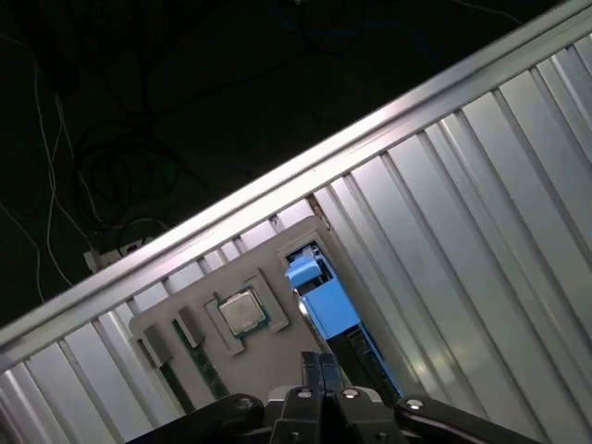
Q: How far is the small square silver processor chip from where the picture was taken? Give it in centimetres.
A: approximately 32.8 cm
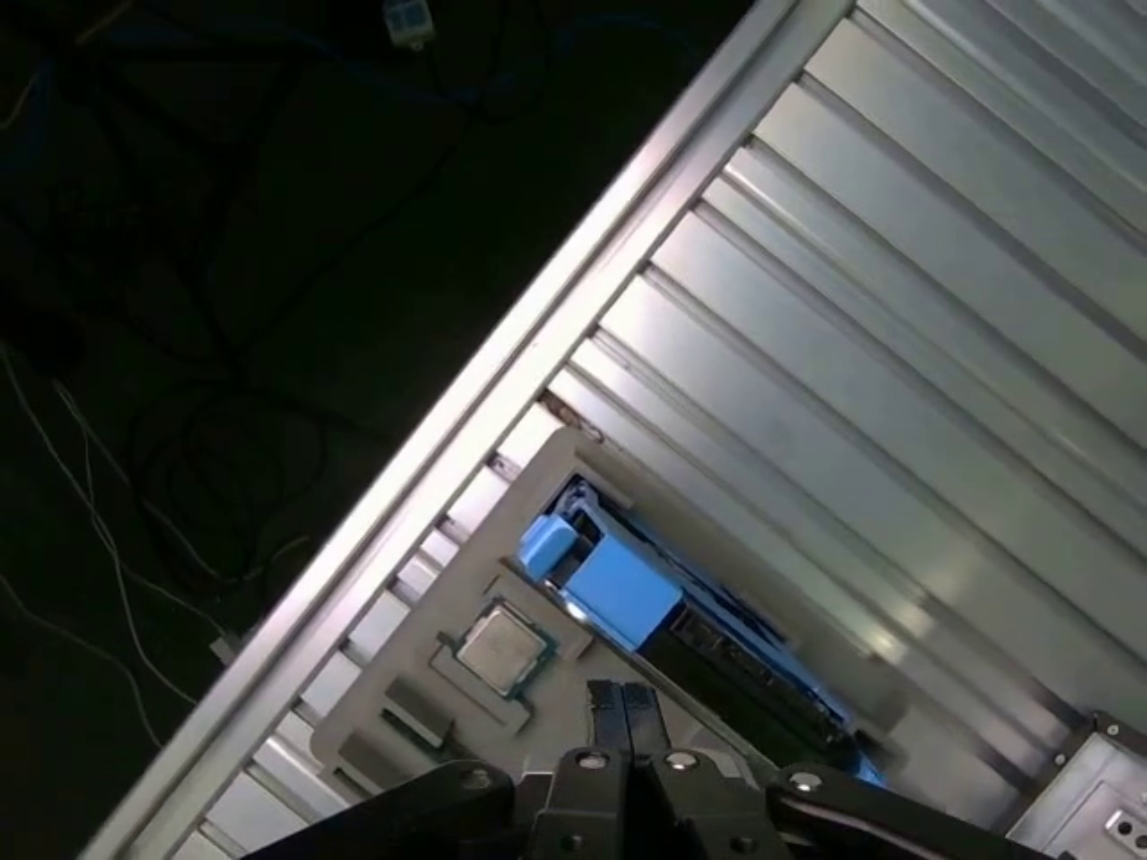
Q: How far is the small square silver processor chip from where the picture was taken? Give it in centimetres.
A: approximately 33.1 cm
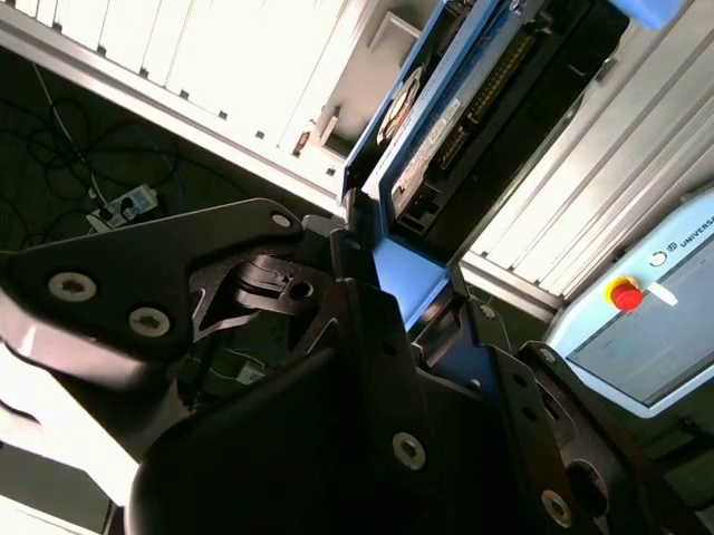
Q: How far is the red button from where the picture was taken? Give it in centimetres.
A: approximately 47.0 cm
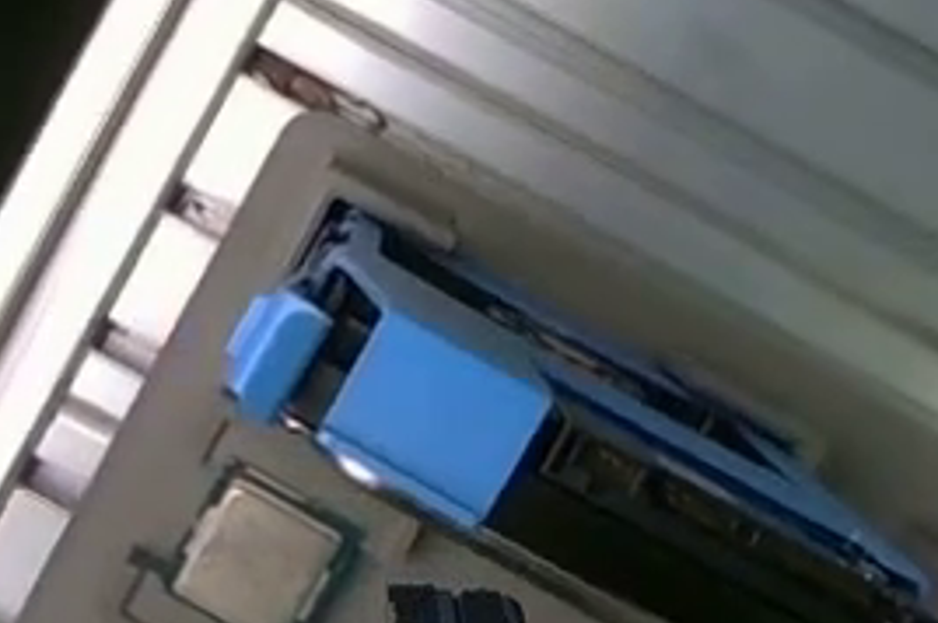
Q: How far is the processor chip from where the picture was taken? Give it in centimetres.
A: approximately 33.1 cm
